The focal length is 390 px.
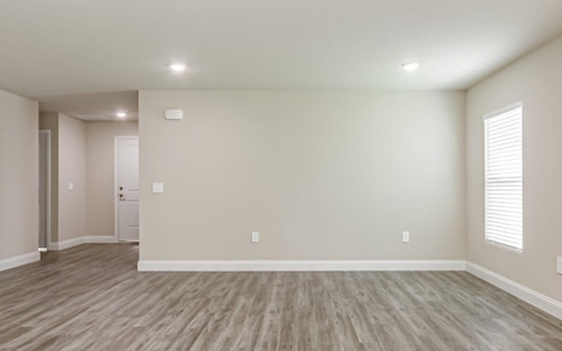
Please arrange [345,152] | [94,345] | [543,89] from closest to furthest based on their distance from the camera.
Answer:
[94,345] < [543,89] < [345,152]

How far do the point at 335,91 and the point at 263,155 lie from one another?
1.34m

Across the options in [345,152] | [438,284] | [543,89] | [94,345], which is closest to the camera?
[94,345]

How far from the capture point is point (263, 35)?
3.43 meters

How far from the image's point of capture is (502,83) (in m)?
4.29

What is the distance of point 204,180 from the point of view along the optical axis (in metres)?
5.50

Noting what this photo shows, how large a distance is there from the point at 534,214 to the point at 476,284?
122cm

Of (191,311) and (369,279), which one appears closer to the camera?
(191,311)

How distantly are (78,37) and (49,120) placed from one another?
15.0 feet

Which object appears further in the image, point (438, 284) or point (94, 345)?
point (438, 284)

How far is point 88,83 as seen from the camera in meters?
5.24

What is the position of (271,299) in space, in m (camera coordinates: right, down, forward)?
(-0.09, 1.27, 3.96)

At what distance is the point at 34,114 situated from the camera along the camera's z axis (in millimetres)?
6409

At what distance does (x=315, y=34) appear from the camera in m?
3.39

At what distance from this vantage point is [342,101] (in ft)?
17.7

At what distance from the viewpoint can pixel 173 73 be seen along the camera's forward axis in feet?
15.4

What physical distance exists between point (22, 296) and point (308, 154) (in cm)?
366

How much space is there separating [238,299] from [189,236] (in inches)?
69.5

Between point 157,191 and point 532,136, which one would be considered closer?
point 532,136

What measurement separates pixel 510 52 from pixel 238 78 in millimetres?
3027

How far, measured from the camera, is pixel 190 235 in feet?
18.0

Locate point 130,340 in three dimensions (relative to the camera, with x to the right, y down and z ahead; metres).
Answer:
(-1.12, 1.24, 2.96)

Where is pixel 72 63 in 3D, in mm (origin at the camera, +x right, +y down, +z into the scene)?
(-2226, -1204, 4356)
